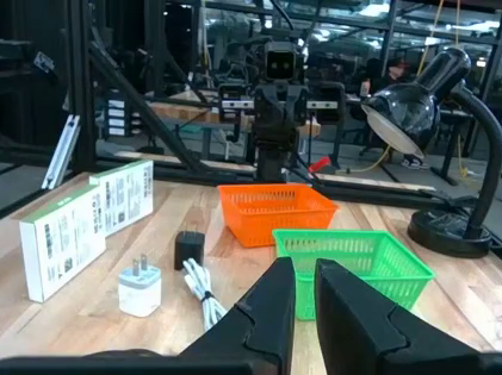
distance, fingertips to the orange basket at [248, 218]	41cm
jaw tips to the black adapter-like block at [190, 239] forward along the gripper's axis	32cm
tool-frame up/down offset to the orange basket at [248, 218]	Down: 13cm
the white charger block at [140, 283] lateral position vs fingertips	Left: 14cm
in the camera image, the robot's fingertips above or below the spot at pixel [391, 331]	Above
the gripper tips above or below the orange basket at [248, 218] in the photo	Below
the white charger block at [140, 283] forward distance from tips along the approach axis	22cm
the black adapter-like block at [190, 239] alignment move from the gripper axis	Left: 11cm, then down: 13cm
